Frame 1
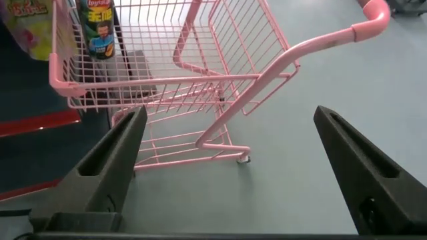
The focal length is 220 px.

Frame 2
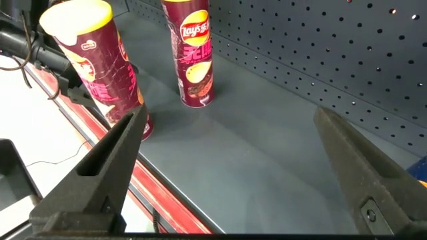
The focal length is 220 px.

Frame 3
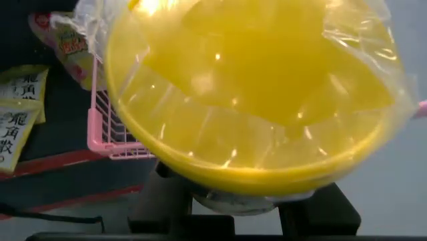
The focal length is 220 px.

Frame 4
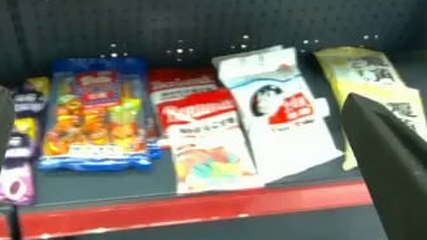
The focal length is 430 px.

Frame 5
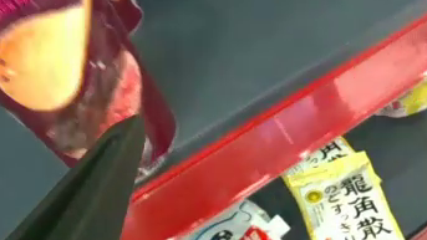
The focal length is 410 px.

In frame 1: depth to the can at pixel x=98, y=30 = 466 millimeters
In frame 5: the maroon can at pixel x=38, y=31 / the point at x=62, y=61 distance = 15 millimeters
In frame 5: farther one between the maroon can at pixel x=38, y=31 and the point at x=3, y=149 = the point at x=3, y=149
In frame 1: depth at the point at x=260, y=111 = 1320 millimeters
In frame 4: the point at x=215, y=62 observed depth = 756 millimeters
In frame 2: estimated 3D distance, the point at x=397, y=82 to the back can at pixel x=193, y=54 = 284 millimeters
